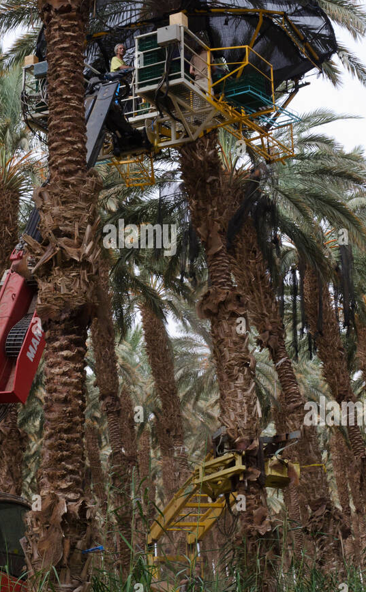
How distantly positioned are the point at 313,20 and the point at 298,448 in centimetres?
1931

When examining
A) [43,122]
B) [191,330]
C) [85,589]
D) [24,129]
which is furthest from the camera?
[191,330]

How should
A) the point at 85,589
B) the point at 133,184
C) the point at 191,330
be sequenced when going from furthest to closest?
the point at 191,330 → the point at 133,184 → the point at 85,589

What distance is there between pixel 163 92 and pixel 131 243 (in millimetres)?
10191

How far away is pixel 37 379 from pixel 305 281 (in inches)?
508

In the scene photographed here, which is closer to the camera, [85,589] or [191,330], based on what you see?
[85,589]

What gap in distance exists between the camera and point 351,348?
30714 millimetres

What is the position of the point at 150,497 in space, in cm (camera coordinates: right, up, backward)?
(-31, -195, -818)

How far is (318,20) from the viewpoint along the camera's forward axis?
13496 millimetres

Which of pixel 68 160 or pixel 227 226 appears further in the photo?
pixel 227 226

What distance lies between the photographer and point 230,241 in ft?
60.0

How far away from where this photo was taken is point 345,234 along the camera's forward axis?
69.5 feet

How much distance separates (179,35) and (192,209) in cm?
329

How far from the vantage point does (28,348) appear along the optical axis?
927 centimetres

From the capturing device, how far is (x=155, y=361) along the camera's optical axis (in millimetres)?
26727

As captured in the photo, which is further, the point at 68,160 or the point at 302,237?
the point at 302,237

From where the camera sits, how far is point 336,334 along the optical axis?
79.0 ft

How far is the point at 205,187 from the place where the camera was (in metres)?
14.4

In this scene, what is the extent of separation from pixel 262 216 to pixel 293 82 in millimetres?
4526

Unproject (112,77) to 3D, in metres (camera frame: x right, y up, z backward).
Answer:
(-1.04, 3.23, -12.23)

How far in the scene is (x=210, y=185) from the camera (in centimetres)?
1443

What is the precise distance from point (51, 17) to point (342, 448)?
28907 mm

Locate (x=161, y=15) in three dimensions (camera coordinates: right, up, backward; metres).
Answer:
(-0.35, 4.48, -13.22)
